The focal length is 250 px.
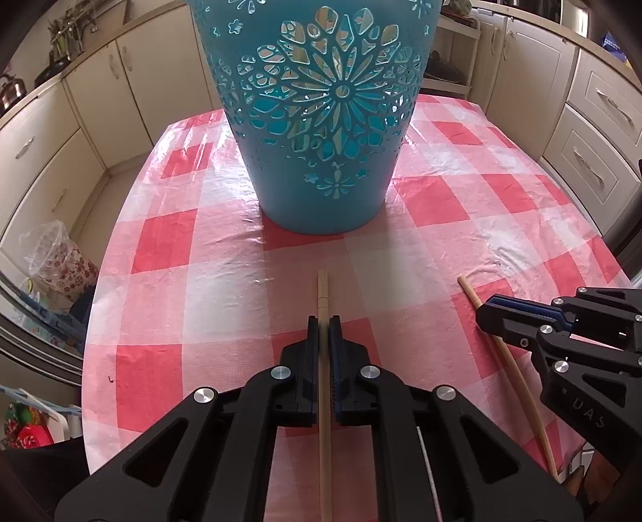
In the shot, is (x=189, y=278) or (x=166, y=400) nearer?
(x=166, y=400)

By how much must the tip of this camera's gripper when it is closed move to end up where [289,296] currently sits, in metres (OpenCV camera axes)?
(-0.017, -0.014, 0.012)

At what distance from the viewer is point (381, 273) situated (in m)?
0.150

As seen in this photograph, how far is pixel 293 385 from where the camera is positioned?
77mm

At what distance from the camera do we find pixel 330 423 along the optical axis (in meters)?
0.102

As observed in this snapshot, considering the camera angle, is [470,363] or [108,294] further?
[108,294]

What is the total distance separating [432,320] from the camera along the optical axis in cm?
13.1

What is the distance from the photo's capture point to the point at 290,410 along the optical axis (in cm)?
6.6

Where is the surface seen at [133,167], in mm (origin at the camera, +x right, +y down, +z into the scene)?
(-1038, -521, 1021)

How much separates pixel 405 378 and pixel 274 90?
14.8 cm

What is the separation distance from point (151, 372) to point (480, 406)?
7.53 inches

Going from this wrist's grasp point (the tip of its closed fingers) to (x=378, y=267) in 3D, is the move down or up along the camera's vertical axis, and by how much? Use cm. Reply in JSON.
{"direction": "up", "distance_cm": 3.1}

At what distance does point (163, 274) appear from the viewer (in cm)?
15.0

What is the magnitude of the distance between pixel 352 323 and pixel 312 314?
2.3cm

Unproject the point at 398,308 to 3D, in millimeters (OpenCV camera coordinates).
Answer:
(46, 27, 136)

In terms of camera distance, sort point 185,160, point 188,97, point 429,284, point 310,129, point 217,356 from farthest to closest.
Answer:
point 188,97 > point 185,160 > point 429,284 > point 217,356 > point 310,129

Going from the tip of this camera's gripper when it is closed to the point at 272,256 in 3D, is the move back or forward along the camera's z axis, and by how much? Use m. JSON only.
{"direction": "forward", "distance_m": 0.027}

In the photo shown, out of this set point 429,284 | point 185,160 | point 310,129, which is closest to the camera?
point 310,129

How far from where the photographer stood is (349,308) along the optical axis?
13.7 cm

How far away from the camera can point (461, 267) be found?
0.150 m

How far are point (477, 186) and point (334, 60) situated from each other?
19.7cm

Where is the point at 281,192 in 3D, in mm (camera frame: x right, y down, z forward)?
(-22, -40, 140)

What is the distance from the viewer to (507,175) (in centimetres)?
20.9

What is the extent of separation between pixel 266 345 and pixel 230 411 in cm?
6.0

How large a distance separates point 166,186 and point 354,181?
187 millimetres

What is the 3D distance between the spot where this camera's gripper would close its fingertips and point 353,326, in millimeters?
19

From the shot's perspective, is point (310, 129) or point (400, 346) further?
point (400, 346)
